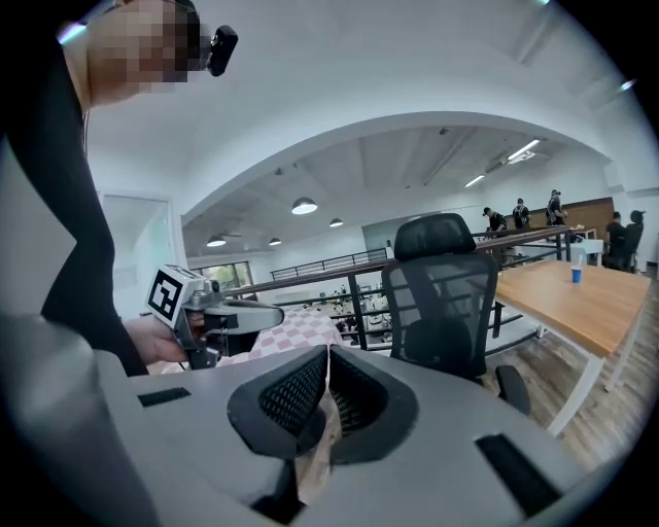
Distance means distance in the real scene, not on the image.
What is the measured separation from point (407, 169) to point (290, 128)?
16.603 feet

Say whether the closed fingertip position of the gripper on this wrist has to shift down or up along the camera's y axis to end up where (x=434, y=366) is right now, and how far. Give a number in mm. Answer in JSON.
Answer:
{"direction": "down", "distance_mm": 435}

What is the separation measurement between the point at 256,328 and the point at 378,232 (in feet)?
23.273

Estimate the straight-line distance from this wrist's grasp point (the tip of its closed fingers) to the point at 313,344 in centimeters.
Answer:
61.4

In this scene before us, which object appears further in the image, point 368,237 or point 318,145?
point 368,237

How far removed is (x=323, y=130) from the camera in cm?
107.8

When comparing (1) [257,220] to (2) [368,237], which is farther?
(2) [368,237]

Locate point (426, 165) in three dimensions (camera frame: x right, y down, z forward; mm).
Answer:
(3351, -3526, 4241)

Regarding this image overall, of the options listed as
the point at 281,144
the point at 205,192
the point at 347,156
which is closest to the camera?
the point at 281,144

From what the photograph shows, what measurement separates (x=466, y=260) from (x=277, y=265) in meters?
8.038

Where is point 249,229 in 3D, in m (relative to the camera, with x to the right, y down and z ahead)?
(-2.861, -1.380, 5.115)

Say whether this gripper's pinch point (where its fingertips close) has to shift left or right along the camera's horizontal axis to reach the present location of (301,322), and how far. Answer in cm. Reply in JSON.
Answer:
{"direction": "left", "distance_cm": 16.6}

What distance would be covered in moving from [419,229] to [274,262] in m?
7.947

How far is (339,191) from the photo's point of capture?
18.886 ft

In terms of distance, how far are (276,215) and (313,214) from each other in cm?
166.8

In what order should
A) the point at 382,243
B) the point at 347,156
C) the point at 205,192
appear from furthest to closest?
the point at 382,243 → the point at 347,156 → the point at 205,192

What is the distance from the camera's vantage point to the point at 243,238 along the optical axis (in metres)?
4.826

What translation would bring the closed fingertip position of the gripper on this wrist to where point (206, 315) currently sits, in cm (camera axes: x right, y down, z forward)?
(-15.7, 1.1, 6.4)

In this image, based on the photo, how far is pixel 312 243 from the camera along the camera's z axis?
7341 millimetres

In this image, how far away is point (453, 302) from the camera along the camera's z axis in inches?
22.29

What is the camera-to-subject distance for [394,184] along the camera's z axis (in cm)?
576.8

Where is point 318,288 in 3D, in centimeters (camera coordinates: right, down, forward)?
(-51.4, 102.1, 731.9)

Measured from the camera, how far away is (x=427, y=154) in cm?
363.6

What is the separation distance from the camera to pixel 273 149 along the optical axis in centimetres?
121.3

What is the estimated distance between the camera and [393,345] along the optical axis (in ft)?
2.385

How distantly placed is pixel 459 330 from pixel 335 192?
20.096 ft
